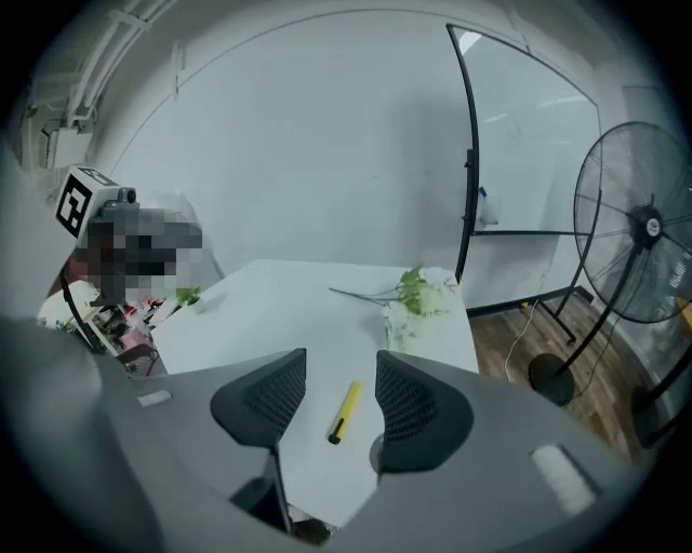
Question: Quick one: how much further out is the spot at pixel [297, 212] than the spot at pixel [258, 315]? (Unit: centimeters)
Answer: 45.3 cm

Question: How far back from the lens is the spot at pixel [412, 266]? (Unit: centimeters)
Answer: 96.0 cm

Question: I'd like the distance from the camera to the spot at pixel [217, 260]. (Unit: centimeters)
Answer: 109.4 cm

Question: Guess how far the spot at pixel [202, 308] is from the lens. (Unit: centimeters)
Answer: 46.8 cm

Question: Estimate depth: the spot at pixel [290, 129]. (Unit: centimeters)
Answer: 64.4 cm

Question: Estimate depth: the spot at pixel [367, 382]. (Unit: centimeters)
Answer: 23.2 cm

